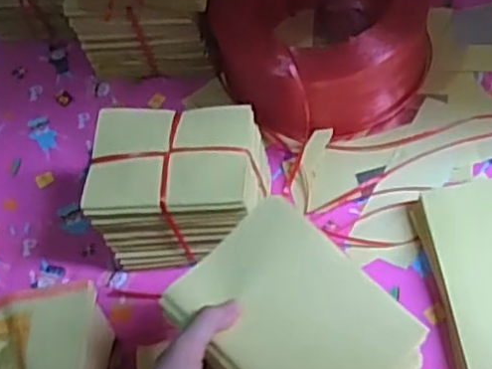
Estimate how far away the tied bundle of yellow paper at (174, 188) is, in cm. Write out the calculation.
Edges: (82, 189), (270, 189)
Physical size ≈ 20.3 cm
Apparent size = 270 − 82 = 188 px
Focal length ≈ 660 px
Distance from the camera = focal length × physical size / apparent size = 660 × 20.3 / 188 = 71.3 cm
